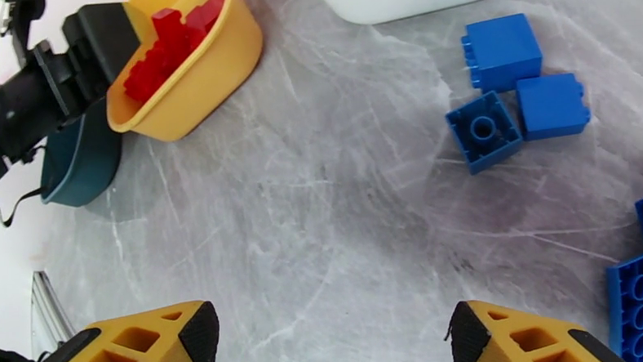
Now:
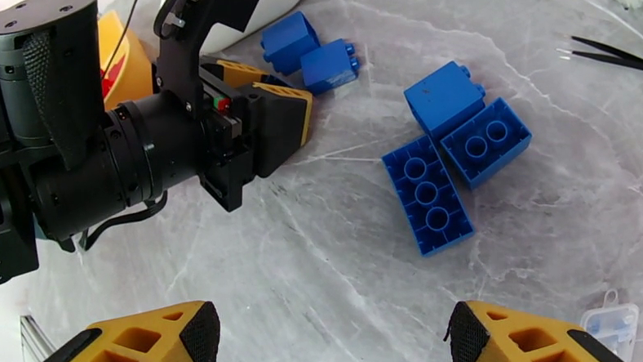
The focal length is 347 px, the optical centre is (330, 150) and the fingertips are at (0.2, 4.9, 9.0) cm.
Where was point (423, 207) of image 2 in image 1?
[635, 330]
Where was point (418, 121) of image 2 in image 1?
[638, 214]
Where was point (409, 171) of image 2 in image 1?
[635, 289]
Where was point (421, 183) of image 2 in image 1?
[642, 305]
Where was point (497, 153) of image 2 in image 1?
out of view
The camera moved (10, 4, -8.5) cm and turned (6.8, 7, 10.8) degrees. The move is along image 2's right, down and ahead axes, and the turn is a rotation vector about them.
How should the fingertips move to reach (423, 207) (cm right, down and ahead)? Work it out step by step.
Match in image 1: (635, 330)
Lens distortion: too large to triangulate
Depth by eye ≈ 19.0 cm
Right of the camera ≈ 5.3 cm
Down from the camera ≈ 3.2 cm
Offset = (right, down, depth) − fingertips = (5.3, 3.2, 19.0) − (0.2, 4.9, 9.0) = (5.1, -1.7, 10.0) cm
Would the fingertips close on that exact spot? no
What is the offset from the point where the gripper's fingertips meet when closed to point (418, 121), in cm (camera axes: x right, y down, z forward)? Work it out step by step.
Match in image 1: (638, 214)
Lens distortion: too large to triangulate
Depth by eye ≈ 21.6 cm
Right of the camera ≈ 5.6 cm
Down from the camera ≈ -1.9 cm
Offset = (right, down, depth) − fingertips = (5.6, -1.9, 21.6) − (0.2, 4.9, 9.0) = (5.4, -6.8, 12.6) cm
Would the fingertips close on that exact spot? no
